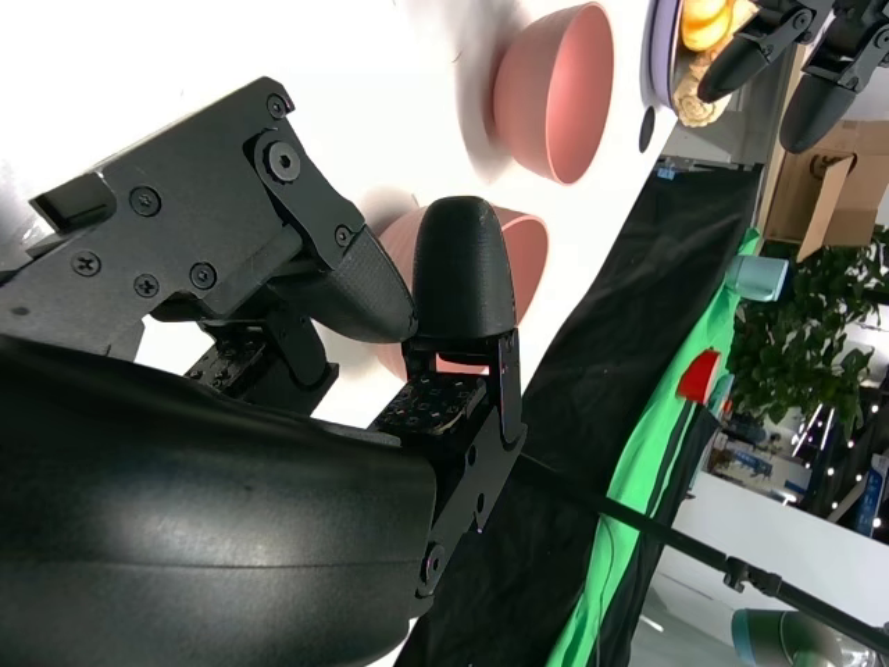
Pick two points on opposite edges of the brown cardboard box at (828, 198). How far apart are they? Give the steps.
Actual size ≈ 33.7 cm
Opposite edges: (814, 252), (849, 121)
Apparent size = √((849 - 814)² + (252 - 121)²) = 136 px
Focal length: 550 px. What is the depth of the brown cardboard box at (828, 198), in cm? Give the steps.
Distance = focal length × actual size / apparent size = 550 × 33.7 / 136 = 136.3 cm
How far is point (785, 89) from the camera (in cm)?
128.2
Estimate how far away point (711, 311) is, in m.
0.891
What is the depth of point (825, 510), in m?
3.964
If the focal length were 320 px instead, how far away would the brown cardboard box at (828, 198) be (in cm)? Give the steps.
Distance = focal length × actual size / apparent size = 320 × 33.7 / 136 = 79.3 cm
